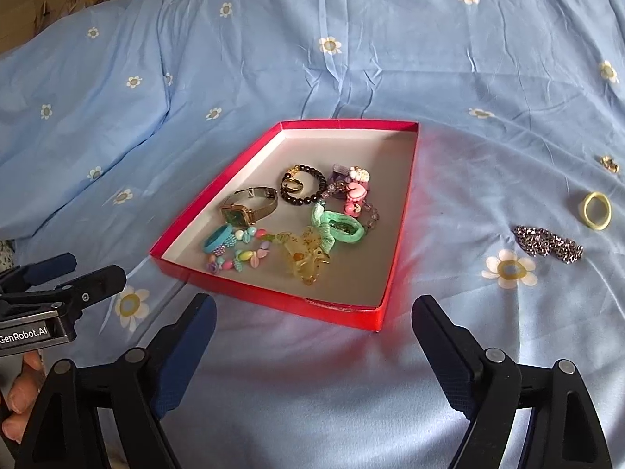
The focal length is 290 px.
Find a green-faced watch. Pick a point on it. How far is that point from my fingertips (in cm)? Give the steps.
Where the fingertips would meet: pixel (314, 298), depth ≈ 12.9 cm
Green-faced watch: pixel (240, 216), depth ≈ 27.4 cm
Forward = object depth - fingertip depth = 27.4 - 12.9 = 14.5 cm
Right of the fingertips ≈ -7.1 cm
Down from the fingertips ≈ -4.0 cm
Straight-line distance = √(forward² + right² + down²) = √(14.5² + (-7.1)² + (-4.0)²) = 16.6 cm
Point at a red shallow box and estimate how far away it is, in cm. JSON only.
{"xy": [351, 293], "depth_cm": 19.5}
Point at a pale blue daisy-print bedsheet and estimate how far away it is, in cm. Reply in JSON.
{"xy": [98, 128], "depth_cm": 58.9}
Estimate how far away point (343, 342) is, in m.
0.17
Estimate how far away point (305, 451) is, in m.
0.10
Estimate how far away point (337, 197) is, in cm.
28.5
